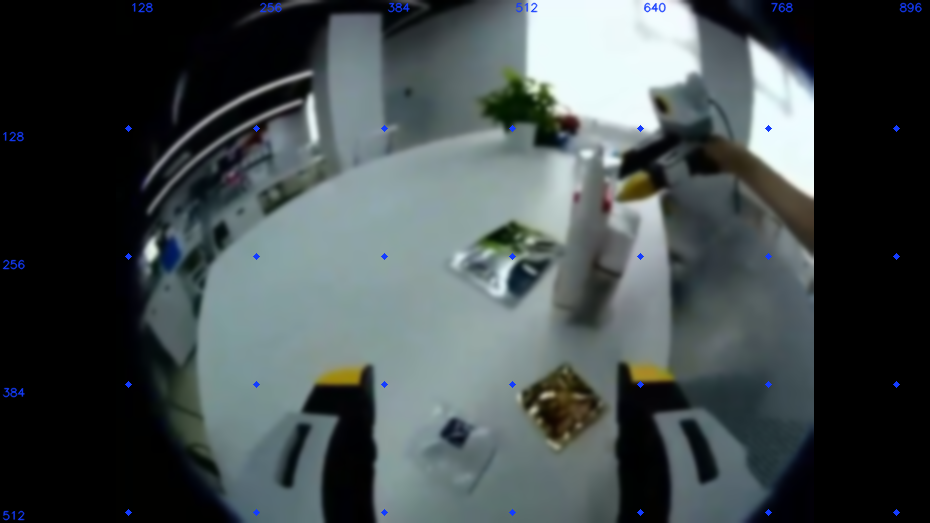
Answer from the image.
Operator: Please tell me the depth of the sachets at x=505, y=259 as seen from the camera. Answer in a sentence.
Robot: The sachets at x=505, y=259 have a depth from the camera of 32.0 centimeters.
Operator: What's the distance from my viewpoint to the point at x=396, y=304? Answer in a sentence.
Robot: The camera is separated from the point at x=396, y=304 by 26.4 centimeters.
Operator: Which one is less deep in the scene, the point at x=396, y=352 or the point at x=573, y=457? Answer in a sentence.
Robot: Of the point at x=396, y=352 and the point at x=573, y=457, the lower depth value goes to the point at x=573, y=457.
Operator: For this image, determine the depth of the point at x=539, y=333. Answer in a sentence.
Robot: The picture puts the point at x=539, y=333 at a depth of 22.9 centimeters.
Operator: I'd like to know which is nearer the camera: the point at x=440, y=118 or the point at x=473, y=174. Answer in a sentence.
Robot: For the point at x=440, y=118 versus the point at x=473, y=174, closer to the camera is the point at x=473, y=174.
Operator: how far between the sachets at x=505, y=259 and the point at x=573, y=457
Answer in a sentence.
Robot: As the crow flies, the sachets at x=505, y=259 to the point at x=573, y=457 is 25.5 centimeters.
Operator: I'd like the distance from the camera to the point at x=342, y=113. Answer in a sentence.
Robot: In camera coordinates, the point at x=342, y=113 has a depth of 164.0 centimeters.
